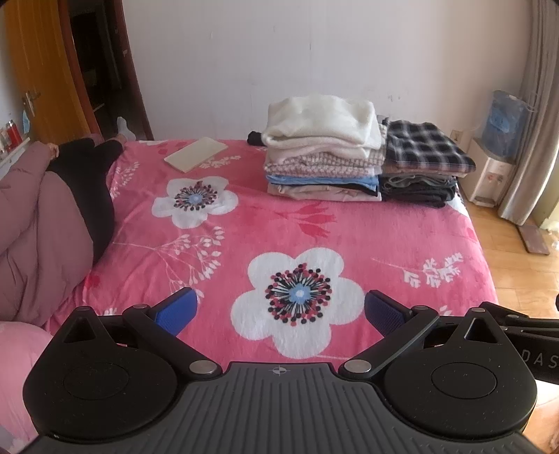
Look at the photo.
more distant of point (223, 342) / point (338, 237): point (338, 237)
farther of point (459, 293) and the folded clothes stacks near (325, 157): the folded clothes stacks near (325, 157)
point (190, 239) vs point (256, 65) nearer camera: point (190, 239)
